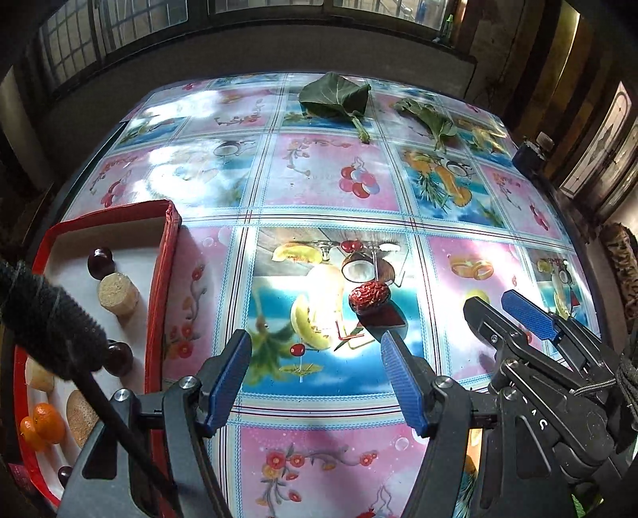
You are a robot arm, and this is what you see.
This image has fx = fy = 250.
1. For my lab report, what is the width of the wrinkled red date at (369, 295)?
1.9 centimetres
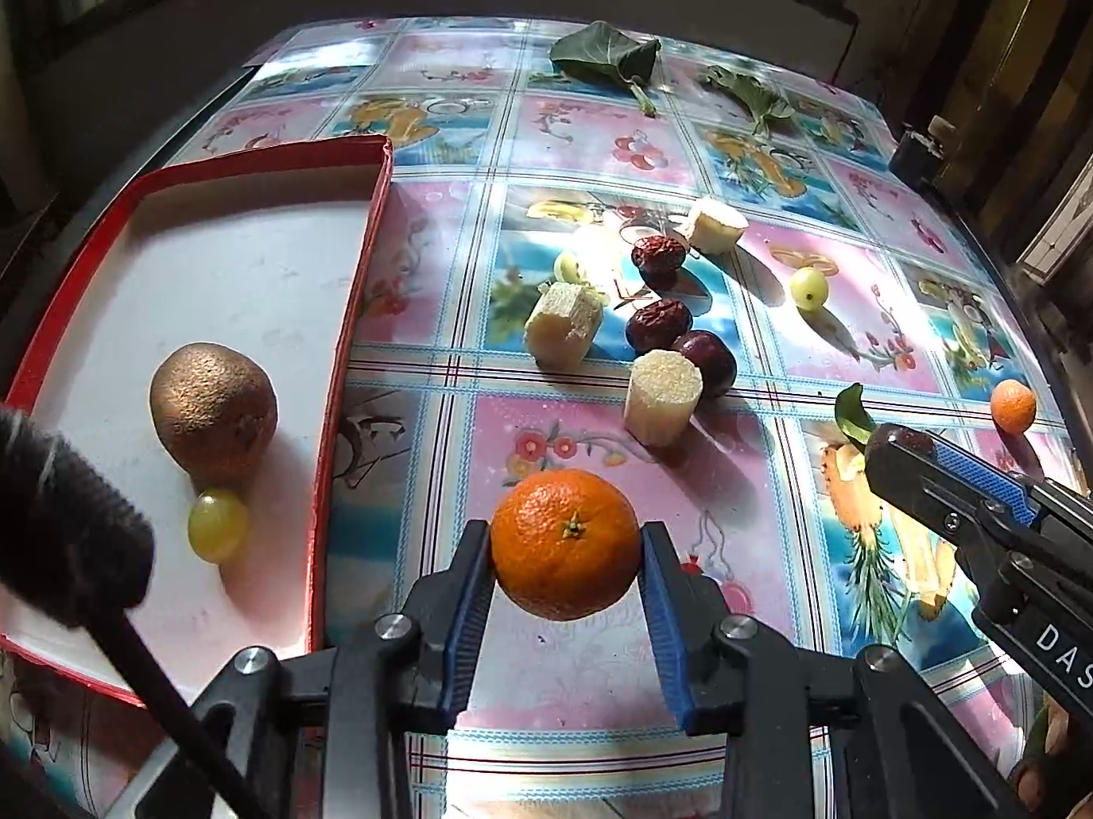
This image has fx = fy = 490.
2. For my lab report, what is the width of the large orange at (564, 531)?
3.4 centimetres
